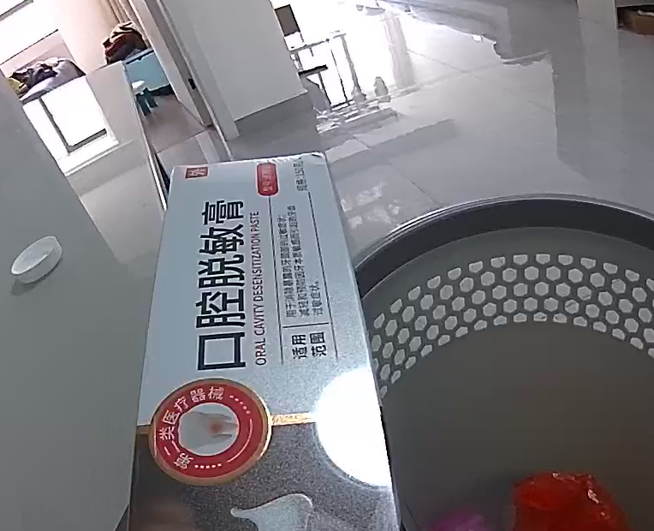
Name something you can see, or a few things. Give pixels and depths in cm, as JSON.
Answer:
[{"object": "toothpaste box", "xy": [264, 497], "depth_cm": 9.0}]

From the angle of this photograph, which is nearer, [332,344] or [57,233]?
[332,344]

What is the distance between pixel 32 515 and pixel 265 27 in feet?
7.772

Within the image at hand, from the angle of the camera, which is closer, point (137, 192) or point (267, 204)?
point (267, 204)

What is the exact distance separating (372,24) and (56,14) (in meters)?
3.615

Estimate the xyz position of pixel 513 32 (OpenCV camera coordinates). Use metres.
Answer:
(1.139, -1.476, 2.866)

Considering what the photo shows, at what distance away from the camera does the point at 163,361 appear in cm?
11.2

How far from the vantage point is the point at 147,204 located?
36.8 cm

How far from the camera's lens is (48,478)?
19.3cm

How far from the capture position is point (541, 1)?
3377 mm

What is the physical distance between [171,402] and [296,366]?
0.092ft

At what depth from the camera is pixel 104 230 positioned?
0.357 meters

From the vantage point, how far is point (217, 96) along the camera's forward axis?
2316 mm

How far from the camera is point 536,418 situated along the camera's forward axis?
13.70 inches

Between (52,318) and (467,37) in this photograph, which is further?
(467,37)

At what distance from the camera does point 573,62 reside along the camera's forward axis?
2.354 meters

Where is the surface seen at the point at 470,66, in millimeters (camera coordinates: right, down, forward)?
(736, -1046, 2505)

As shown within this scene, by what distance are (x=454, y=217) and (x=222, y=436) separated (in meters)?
0.226
